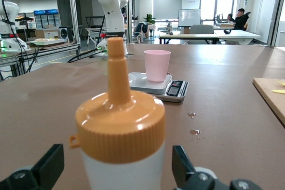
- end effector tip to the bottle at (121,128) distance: 8.8 centimeters
